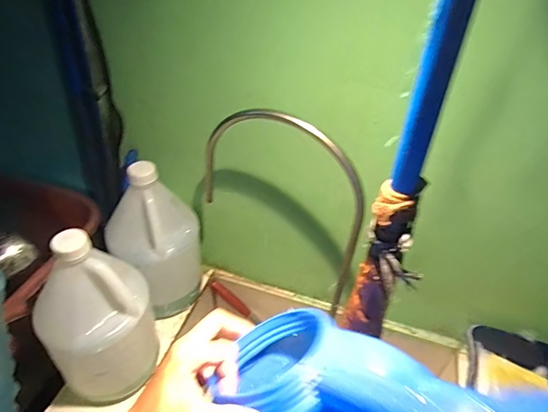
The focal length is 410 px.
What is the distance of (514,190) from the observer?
55.7 centimetres

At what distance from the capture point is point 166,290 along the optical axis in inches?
27.66

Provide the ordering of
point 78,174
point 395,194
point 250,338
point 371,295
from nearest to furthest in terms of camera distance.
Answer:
1. point 395,194
2. point 371,295
3. point 250,338
4. point 78,174

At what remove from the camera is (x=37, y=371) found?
73.1 centimetres

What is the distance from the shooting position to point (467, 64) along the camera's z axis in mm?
434

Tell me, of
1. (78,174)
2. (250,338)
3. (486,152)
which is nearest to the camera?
(250,338)

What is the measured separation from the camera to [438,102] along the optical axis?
25.2cm

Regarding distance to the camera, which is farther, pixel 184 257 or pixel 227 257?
pixel 227 257

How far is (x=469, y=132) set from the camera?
0.493m

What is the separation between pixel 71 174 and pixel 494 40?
2.652ft

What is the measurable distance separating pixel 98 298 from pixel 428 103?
18.47 inches

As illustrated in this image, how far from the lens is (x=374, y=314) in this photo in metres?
0.382

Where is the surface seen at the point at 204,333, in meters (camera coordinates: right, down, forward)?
(-0.065, 0.119, 0.382)

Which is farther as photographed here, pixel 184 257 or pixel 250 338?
pixel 184 257

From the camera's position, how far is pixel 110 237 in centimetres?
66.7

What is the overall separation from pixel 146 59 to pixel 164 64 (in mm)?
28

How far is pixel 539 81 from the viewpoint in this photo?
0.457 meters

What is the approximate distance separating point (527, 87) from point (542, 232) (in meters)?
0.239

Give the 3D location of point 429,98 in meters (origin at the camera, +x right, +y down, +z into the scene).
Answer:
(0.094, -0.066, 0.248)

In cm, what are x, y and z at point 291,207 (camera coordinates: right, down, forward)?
(2.9, 0.3, 70.4)

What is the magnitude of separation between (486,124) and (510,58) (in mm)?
79

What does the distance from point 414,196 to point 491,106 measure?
258mm
